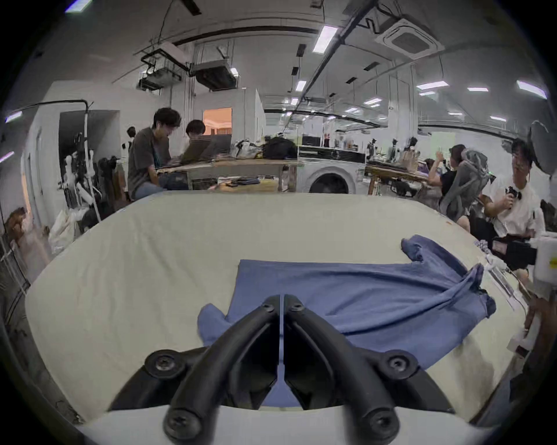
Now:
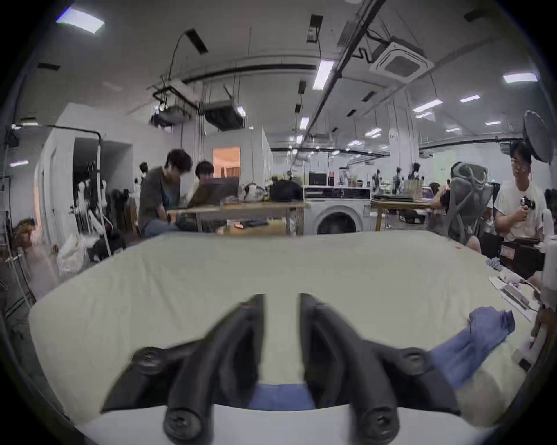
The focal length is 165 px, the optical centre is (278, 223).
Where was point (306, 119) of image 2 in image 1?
[303, 82]
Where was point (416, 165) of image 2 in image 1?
[413, 140]
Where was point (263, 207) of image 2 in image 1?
[256, 164]
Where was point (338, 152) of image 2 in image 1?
[334, 117]
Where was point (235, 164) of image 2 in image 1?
[227, 124]
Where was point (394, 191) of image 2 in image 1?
[389, 161]
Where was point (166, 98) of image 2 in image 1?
[154, 61]
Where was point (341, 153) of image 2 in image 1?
[337, 119]
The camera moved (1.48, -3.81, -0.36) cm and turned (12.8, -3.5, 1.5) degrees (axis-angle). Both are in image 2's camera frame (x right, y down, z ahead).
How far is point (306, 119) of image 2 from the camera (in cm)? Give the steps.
Same point in image 1: (303, 82)
Lens distortion: too large to triangulate
Estimated depth ≈ 572.0 cm
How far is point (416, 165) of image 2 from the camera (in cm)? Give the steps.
Same point in image 1: (413, 140)
Lens distortion: too large to triangulate
Estimated depth ≈ 300.7 cm
